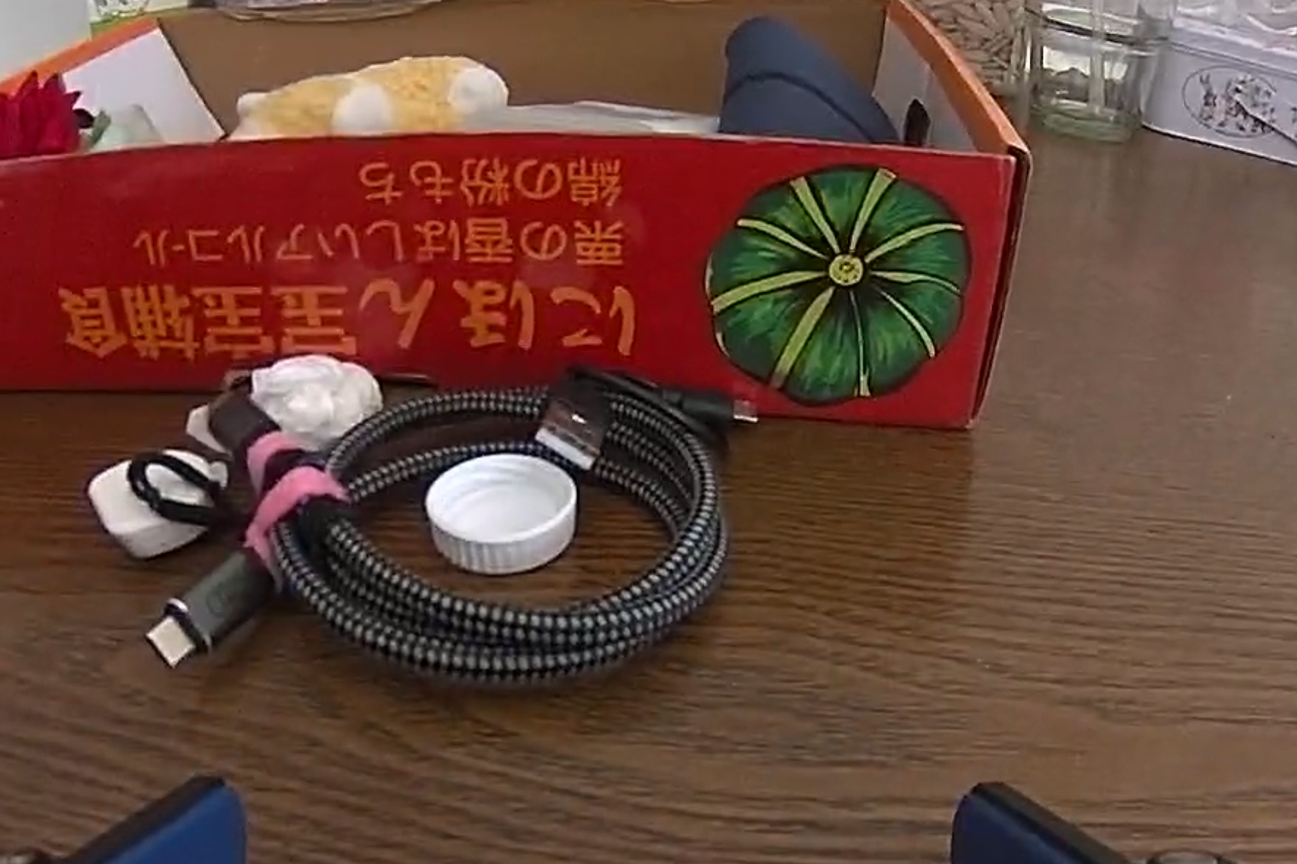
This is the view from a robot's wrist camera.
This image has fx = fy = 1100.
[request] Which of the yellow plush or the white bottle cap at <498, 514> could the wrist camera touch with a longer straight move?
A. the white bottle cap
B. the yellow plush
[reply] B. the yellow plush
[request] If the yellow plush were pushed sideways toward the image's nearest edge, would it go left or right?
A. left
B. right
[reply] A. left
